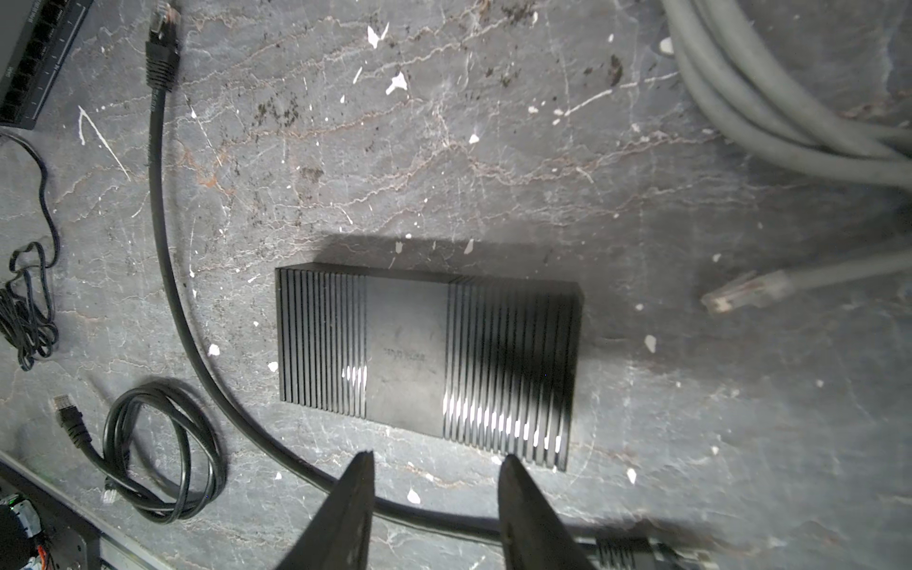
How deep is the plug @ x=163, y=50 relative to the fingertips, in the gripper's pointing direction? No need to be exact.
6in ahead.

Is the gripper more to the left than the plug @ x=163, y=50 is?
No

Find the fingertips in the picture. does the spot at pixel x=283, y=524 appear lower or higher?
The spot at pixel x=283, y=524 is lower in the picture.

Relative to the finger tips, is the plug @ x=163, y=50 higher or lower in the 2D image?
In the 2D image, the plug @ x=163, y=50 appears higher than the finger tips.

